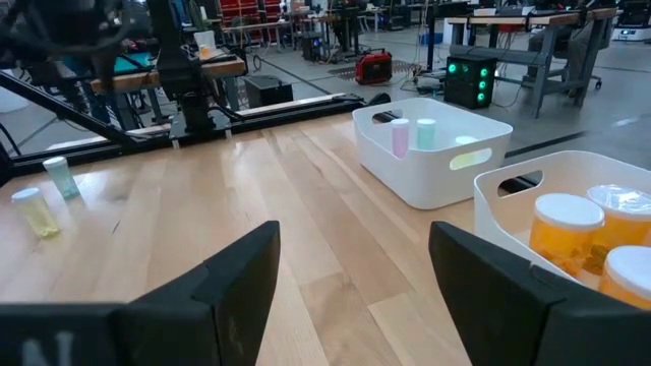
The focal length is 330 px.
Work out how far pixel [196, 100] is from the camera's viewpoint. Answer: Around 66.3 cm
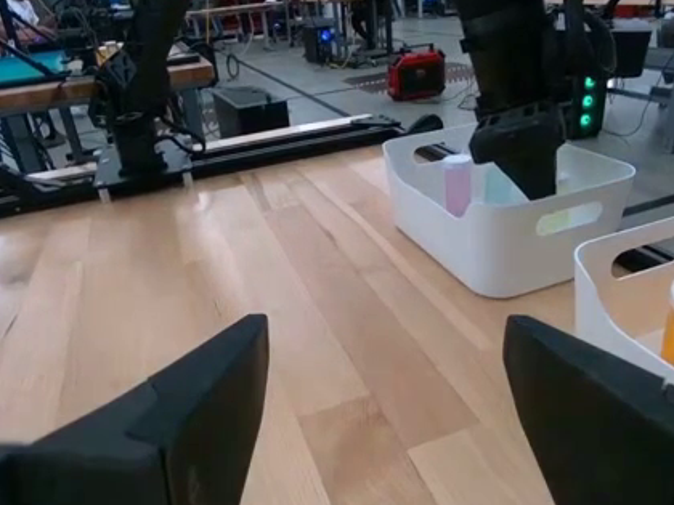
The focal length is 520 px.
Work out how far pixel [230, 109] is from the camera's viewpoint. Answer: Around 207.7 cm
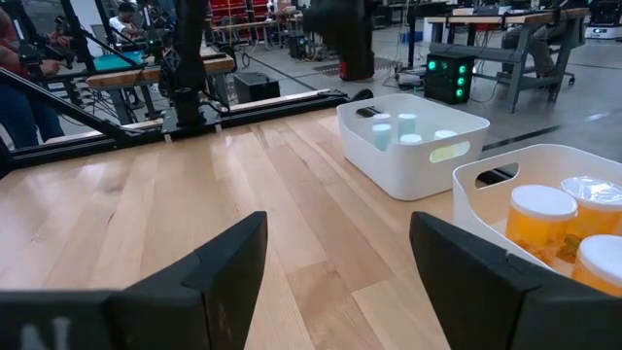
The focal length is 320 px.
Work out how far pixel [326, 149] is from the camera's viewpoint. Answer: Around 56.7 cm
